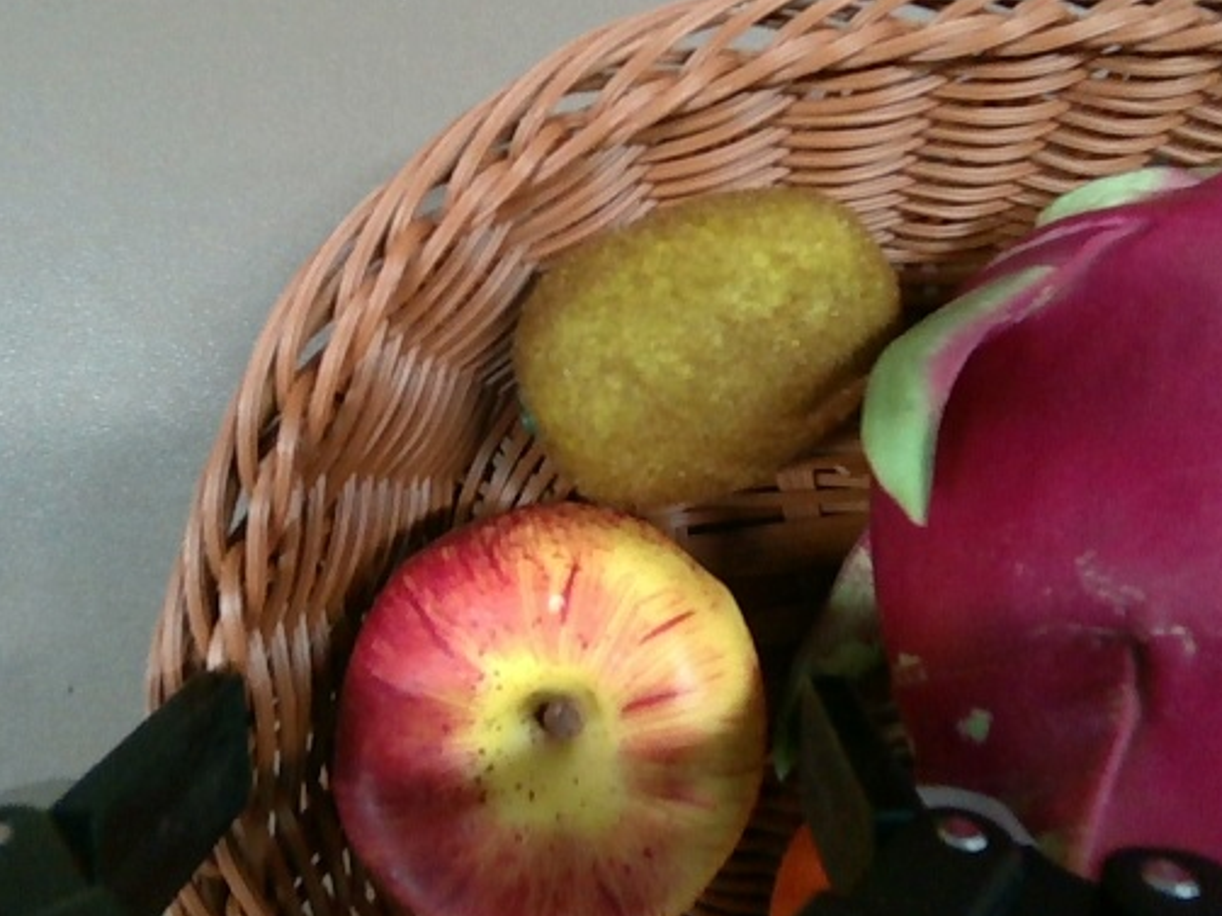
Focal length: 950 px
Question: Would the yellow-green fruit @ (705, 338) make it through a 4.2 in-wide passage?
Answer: yep

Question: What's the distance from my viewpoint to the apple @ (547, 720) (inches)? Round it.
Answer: 6 in

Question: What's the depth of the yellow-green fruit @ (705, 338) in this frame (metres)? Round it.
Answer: 0.15 m

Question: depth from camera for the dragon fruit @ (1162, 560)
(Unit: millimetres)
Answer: 112 mm

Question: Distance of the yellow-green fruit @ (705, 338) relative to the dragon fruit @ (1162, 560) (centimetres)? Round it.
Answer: 7 cm

